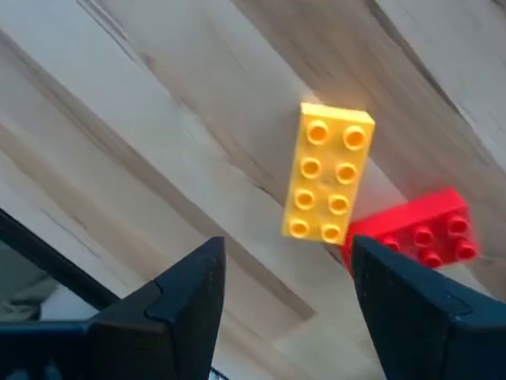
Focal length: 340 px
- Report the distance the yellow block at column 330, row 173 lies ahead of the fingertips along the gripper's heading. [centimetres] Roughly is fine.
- 6 centimetres.
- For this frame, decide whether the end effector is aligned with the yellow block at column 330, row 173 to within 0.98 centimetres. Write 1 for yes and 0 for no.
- 0
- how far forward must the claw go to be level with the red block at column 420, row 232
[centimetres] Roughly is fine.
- 5 centimetres.
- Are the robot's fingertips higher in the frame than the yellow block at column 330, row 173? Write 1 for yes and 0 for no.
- 0.
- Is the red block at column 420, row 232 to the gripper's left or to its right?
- Right.
